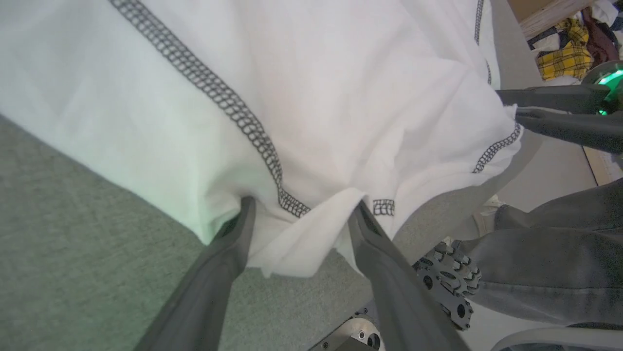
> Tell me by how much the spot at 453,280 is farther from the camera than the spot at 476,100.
approximately 20.4 cm
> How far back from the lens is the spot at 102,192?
approximately 8.8 cm
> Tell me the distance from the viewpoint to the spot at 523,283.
approximately 39.7 cm
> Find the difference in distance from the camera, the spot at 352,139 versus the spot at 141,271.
approximately 5.8 cm
